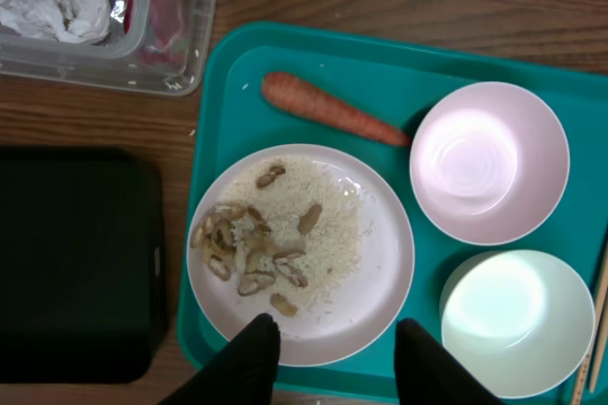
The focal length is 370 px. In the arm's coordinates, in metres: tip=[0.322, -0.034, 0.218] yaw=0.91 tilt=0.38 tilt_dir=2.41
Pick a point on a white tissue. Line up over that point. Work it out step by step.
White tissue: at (57, 20)
Going straight down, the gripper lands at: (329, 225)
Error right in the image ≈ -0.195 m
Error up in the image ≈ 0.152 m
Image right, in the arm's axes = (cos(yaw), sin(yaw)) = (cos(0.91), sin(0.91)) = (0.614, 0.790)
Image up, in the arm's axes = (-sin(yaw), cos(yaw)) = (-0.790, 0.614)
Move = error right · image right + error up · image up = -0.195 · (0.614, 0.790) + 0.152 · (-0.790, 0.614) = (-0.240, -0.061) m
New position = tip + move = (0.322, -0.034) + (-0.240, -0.061) = (0.082, -0.095) m
Length of the move = √((-0.240)² + (-0.061)²) = 0.248 m
Lined up to begin with (within 0.02 m)? 0.248 ≥ 0.02, so no
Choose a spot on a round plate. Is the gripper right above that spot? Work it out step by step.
Round plate: at (332, 330)
Going straight down, the gripper lands at: (329, 225)
Error right in the image ≈ 0.003 m
Error up in the image ≈ -0.094 m
Image right, in the arm's axes = (cos(yaw), sin(yaw)) = (cos(0.91), sin(0.91)) = (0.614, 0.790)
Image up, in the arm's axes = (-sin(yaw), cos(yaw)) = (-0.790, 0.614)
Move = error right · image right + error up · image up = 0.003 · (0.614, 0.790) + (-0.094) · (-0.790, 0.614) = (0.076, -0.055) m
New position = tip + move = (0.322, -0.034) + (0.076, -0.055) = (0.398, -0.089) m
Length of the move = √(0.076² + (-0.055)²) = 0.094 m
Lined up (within 0.02 m)? 0.094 ≥ 0.02, so no
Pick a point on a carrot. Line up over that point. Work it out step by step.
Carrot: at (289, 93)
Going straight down, the gripper lands at: (329, 225)
Error right in the image ≈ -0.031 m
Error up in the image ≈ 0.104 m
Image right, in the arm's axes = (cos(yaw), sin(yaw)) = (cos(0.91), sin(0.91)) = (0.614, 0.790)
Image up, in the arm's axes = (-sin(yaw), cos(yaw)) = (-0.790, 0.614)
Move = error right · image right + error up · image up = -0.031 · (0.614, 0.790) + 0.104 · (-0.790, 0.614) = (-0.101, 0.039) m
New position = tip + move = (0.322, -0.034) + (-0.101, 0.039) = (0.221, 0.005) m
Length of the move = √((-0.101)² + 0.039²) = 0.108 m
Lined up to begin with (within 0.02 m)? 0.108 ≥ 0.02, so no
